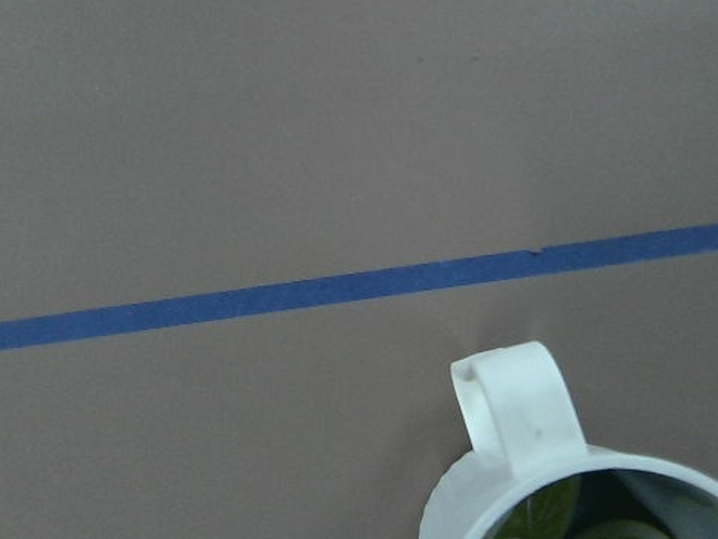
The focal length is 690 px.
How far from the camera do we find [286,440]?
0.239 meters

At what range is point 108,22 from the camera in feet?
0.865

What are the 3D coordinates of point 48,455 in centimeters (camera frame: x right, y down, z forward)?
(-10.7, 6.4, 24.0)

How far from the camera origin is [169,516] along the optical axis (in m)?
0.236

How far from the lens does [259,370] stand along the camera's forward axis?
9.57 inches

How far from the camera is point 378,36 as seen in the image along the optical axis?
261 mm

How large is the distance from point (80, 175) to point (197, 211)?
1.78 inches

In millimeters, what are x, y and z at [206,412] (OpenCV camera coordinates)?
(-53, 50, 241)

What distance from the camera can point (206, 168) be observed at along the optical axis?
25.4cm

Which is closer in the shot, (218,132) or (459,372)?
(459,372)

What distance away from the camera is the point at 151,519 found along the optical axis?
0.236 m

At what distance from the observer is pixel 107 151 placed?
0.840ft

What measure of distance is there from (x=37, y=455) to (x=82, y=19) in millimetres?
160

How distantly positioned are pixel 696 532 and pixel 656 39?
177mm

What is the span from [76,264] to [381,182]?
11.3 centimetres

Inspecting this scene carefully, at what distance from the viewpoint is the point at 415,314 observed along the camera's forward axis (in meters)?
0.245

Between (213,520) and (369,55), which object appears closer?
(213,520)

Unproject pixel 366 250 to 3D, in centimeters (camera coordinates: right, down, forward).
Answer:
(0.3, -0.7, 24.9)

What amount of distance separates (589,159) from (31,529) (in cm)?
23.5

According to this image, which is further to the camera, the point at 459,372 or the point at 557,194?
the point at 557,194
